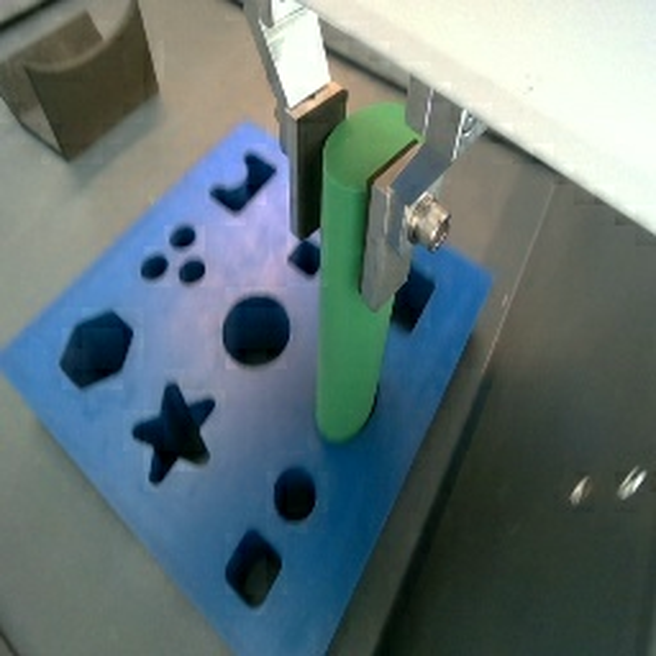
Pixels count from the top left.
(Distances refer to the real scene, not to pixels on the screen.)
Q: What's the straight distance from pixel [552, 326] over to pixel [167, 114]?
A: Approximately 39.9 cm.
Q: depth of pixel [549, 498] relative to pixel [370, 301], how much more
A: It's 2.7 cm farther away.
Q: Can you see whether pixel [142, 39] or pixel [629, 444] is farther from the camera?
A: Pixel [142, 39] is farther.
Q: Looking at this photo, what's the depth of pixel [572, 403]?
A: Close to 18.5 cm.
Q: Pixel [552, 326] or pixel [167, 114], farther from camera?
A: Pixel [167, 114] is deeper.
Q: I'm wondering how far pixel [549, 498] is from pixel [572, 403].
A: Just about 4.0 cm.
